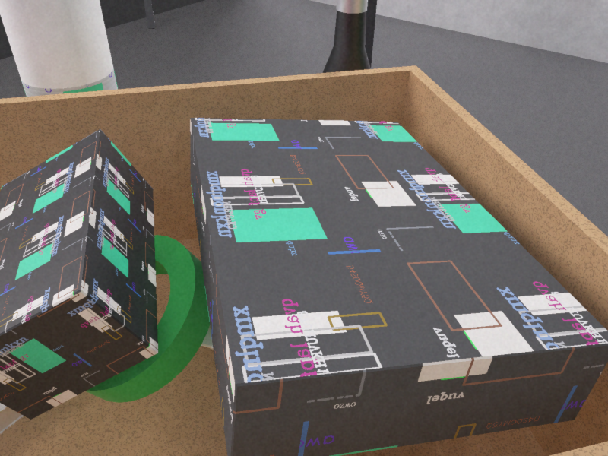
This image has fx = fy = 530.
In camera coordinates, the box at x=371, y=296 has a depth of 26.9 cm.
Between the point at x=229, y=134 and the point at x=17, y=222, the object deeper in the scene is the point at x=229, y=134.
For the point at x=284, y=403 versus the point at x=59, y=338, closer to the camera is the point at x=284, y=403.
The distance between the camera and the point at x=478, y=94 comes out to 271.8 cm.
